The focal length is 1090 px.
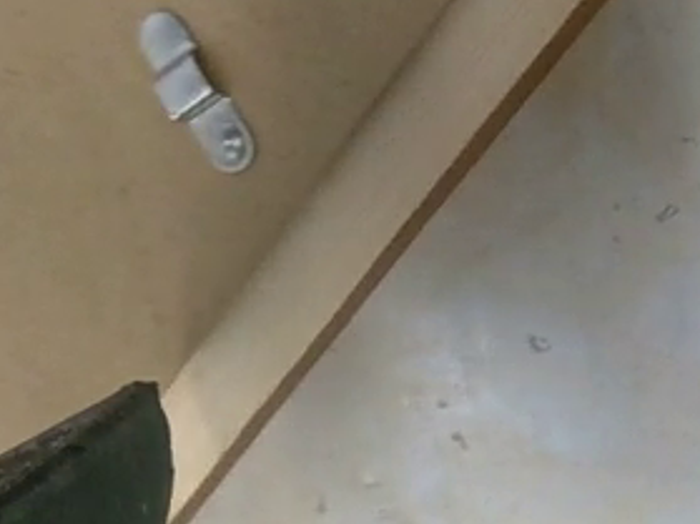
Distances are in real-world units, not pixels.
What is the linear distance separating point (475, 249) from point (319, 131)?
0.028m

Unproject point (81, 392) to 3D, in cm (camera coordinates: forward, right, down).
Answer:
(19.9, -4.6, 2.3)

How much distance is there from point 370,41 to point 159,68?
0.036m

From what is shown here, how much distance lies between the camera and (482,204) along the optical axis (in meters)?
0.154

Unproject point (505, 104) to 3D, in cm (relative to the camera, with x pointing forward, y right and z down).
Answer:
(14.7, 2.2, -2.2)

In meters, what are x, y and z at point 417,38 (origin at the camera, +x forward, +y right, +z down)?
(0.149, 0.010, -0.031)

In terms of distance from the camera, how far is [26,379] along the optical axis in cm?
20.4

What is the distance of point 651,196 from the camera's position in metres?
0.143

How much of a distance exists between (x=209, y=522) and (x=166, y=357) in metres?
0.032

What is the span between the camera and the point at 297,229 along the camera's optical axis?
0.552 feet

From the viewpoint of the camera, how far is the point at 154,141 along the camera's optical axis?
17.5cm

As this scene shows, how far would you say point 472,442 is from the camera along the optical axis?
0.551 feet

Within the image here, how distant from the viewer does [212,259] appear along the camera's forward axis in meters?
0.177

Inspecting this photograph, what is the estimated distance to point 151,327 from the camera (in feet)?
0.614

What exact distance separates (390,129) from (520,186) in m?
0.021

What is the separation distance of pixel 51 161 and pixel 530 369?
0.085m

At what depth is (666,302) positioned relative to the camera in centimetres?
14.7

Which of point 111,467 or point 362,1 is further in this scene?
point 362,1
